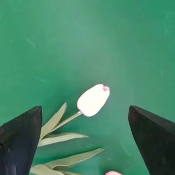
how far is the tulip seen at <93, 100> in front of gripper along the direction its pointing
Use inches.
4.0 in

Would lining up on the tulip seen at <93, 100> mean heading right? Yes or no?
Yes

